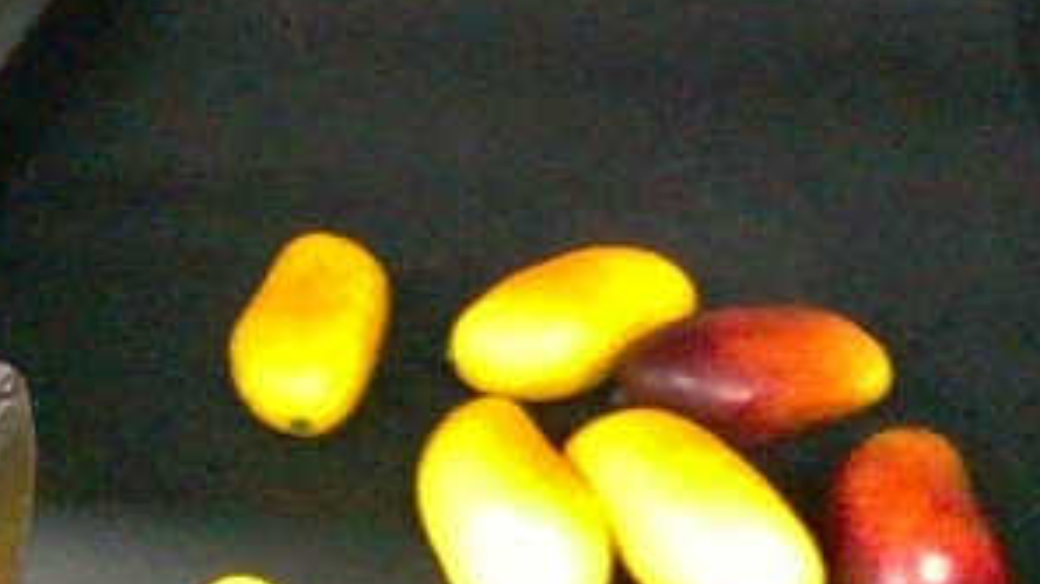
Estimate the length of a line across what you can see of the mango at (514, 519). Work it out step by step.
True size: about 6.5 cm
Edges: (434, 559), (585, 484)
Apparent size = sqrt((585 - 434)^2 + (559 - 484)^2) = 169 px
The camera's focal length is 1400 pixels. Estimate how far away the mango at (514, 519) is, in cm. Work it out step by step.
Depth = focal length * true size / apparent size = 1400 * 6.5 / 169 = 53.8 cm
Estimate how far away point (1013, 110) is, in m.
0.833
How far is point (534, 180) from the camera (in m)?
0.782
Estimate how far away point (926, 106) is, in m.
0.838
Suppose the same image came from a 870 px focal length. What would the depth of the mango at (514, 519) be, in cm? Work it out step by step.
Depth = focal length * true size / apparent size = 870 * 6.5 / 169 = 33.5 cm
